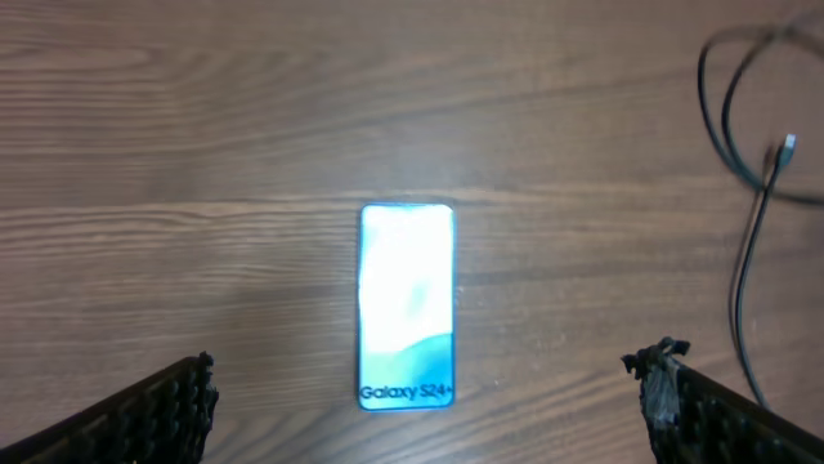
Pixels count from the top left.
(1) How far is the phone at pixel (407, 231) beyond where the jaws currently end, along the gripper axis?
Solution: 23.1 centimeters
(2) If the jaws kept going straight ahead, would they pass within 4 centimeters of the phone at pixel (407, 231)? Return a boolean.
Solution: false
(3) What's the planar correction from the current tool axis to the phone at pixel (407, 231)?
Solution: left: 0.4 centimeters, down: 7.4 centimeters
